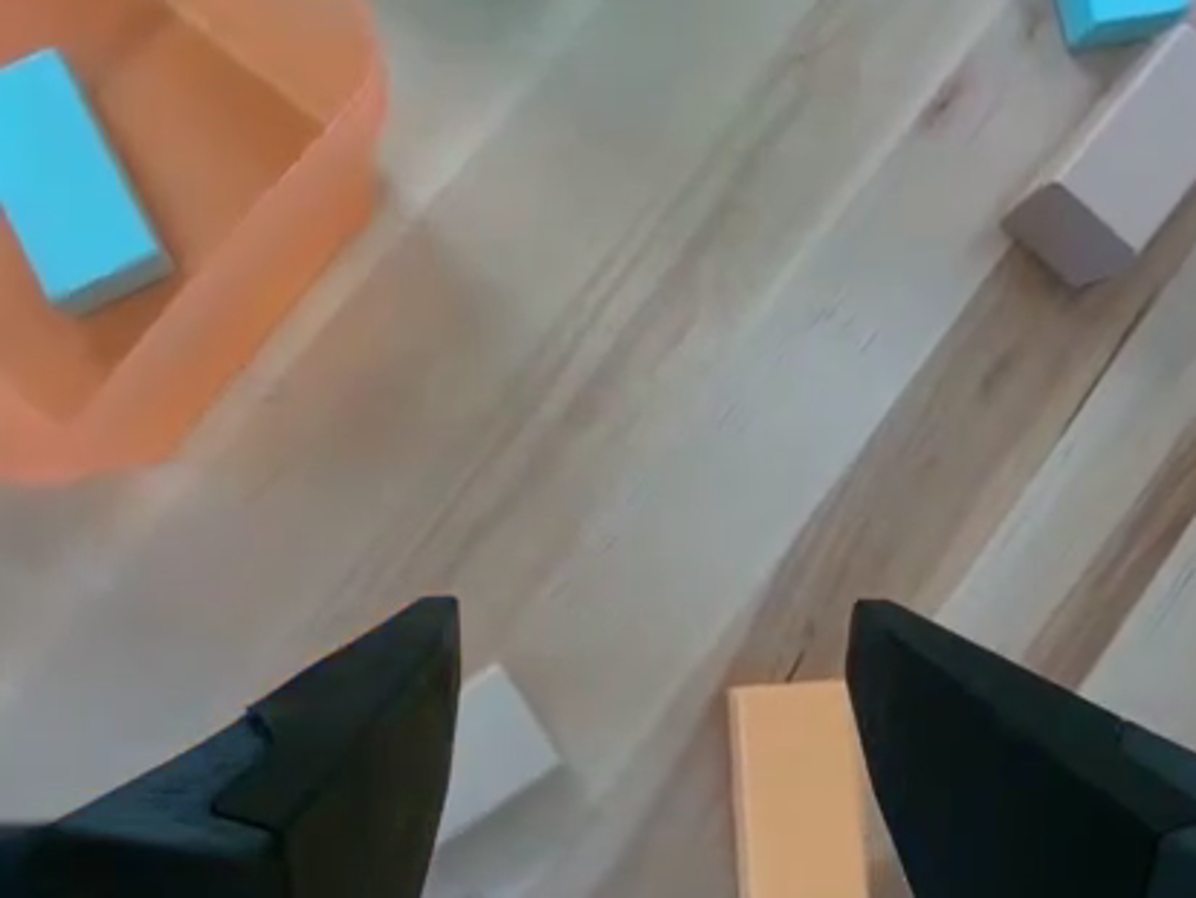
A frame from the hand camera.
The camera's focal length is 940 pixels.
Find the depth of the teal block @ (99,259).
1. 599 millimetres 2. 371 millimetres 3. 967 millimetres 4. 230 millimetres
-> 4. 230 millimetres
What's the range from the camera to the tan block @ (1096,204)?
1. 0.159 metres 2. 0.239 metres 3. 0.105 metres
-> 2. 0.239 metres
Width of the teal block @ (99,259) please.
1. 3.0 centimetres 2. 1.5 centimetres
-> 1. 3.0 centimetres
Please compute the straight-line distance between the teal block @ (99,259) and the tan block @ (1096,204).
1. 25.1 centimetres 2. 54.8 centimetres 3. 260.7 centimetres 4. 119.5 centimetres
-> 1. 25.1 centimetres
